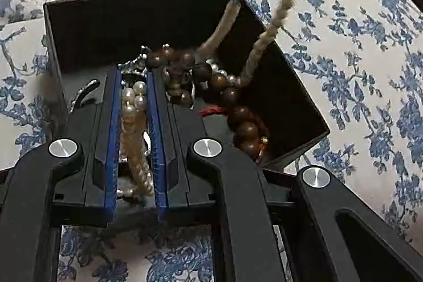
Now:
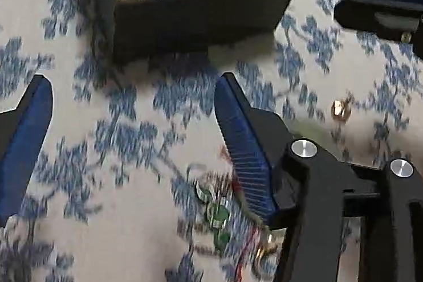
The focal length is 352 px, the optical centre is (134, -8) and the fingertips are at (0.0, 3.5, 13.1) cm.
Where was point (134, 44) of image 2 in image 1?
[121, 226]
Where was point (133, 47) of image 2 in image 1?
[120, 227]
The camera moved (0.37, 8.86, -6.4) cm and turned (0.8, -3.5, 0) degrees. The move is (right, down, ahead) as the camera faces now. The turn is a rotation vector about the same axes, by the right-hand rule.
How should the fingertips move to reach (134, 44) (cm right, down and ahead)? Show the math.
Same point in image 1: (121, 226)
Lens distortion: too large to triangulate
Depth: about 21.0 cm
Right of the camera = (x - centre x) * depth / focal length = (134 - 134) * 21.0 / 352 = 0.0 cm
Down from the camera = (y - centre y) * depth / focal length = (44 - (-8)) * 21.0 / 352 = 3.1 cm
From the fingertips = (right, down, depth) - fingertips = (0.0, 3.1, 21.0) - (0.0, 3.5, 13.1) = (0.0, -0.4, 7.9) cm
Between the fingers? no
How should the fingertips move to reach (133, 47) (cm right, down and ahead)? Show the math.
Same point in image 1: (120, 227)
Lens distortion: too large to triangulate
Depth: about 21.2 cm
Right of the camera = (x - centre x) * depth / focal length = (133 - 134) * 21.2 / 352 = -0.1 cm
Down from the camera = (y - centre y) * depth / focal length = (47 - (-8)) * 21.2 / 352 = 3.3 cm
From the fingertips = (right, down, depth) - fingertips = (-0.1, 3.3, 21.2) - (0.0, 3.5, 13.1) = (-0.1, -0.2, 8.1) cm
Between the fingers? no
